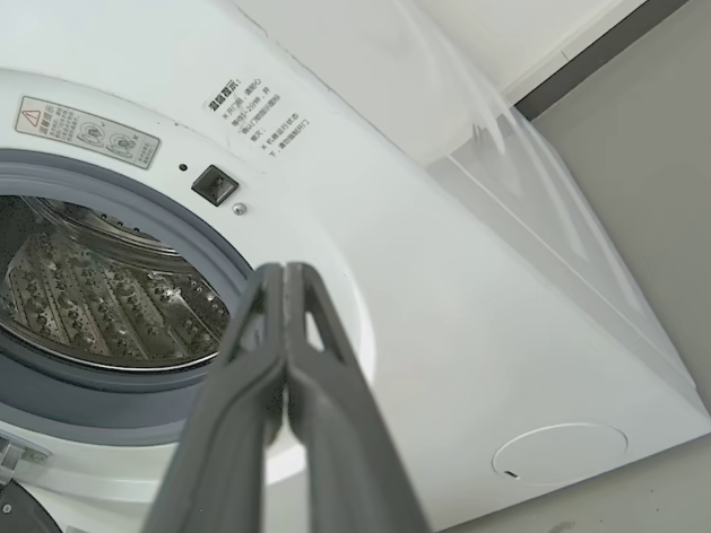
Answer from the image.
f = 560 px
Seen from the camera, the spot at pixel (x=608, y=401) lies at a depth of 0.475m.
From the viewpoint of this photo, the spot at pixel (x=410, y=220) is 0.337m away.
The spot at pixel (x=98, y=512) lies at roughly 0.603m from the camera.
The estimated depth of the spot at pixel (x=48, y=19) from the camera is 0.244m.
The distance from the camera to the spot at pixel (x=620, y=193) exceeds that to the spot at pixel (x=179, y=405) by 0.221m.
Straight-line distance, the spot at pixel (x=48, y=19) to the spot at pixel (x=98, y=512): 0.555m.
